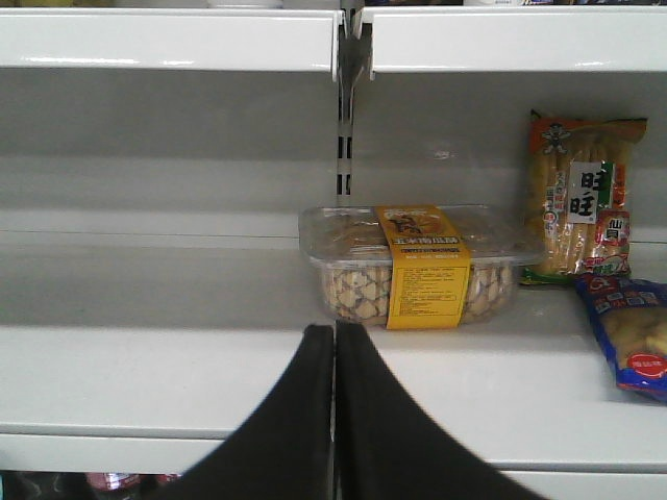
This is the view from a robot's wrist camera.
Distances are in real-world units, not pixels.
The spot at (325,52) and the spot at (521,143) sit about 0.438 m from each other.
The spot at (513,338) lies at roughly 0.510 m from the camera.
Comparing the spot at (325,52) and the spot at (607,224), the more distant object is the spot at (607,224).
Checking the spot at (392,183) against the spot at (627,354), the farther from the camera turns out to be the spot at (392,183).
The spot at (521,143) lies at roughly 0.642 m from the camera.
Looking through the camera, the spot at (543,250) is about 0.489 m away.
